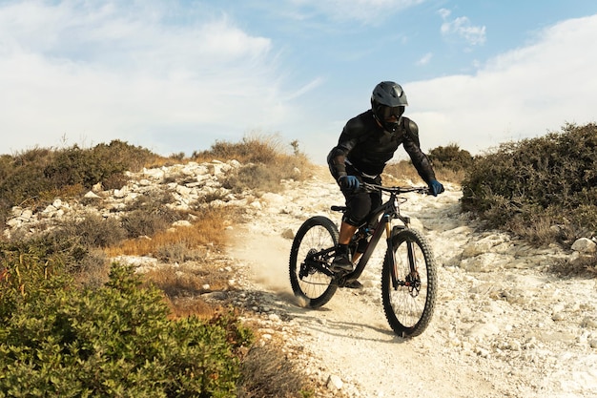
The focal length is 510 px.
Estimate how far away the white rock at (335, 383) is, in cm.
423.8
